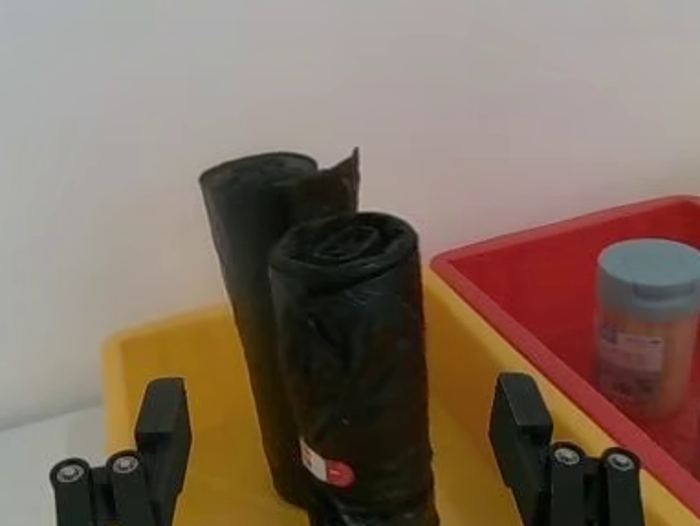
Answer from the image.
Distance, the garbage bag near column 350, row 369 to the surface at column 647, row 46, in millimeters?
386 millimeters

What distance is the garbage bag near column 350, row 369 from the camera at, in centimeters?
20.2 centimeters

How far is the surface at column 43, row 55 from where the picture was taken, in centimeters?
38.0 centimeters

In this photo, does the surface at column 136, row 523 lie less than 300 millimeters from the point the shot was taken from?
Yes

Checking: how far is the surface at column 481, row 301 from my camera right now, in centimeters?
35.9 centimeters

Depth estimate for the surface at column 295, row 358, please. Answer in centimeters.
20.7 centimeters

